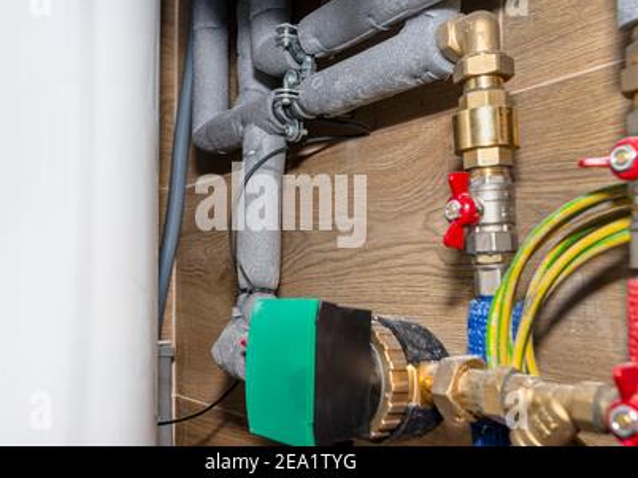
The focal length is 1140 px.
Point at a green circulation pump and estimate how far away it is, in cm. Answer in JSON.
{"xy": [308, 372], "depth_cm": 71.8}
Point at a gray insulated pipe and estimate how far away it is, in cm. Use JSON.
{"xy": [254, 243], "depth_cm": 105.7}
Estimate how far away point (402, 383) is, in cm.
76.0
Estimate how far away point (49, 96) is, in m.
0.712
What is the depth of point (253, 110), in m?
1.045
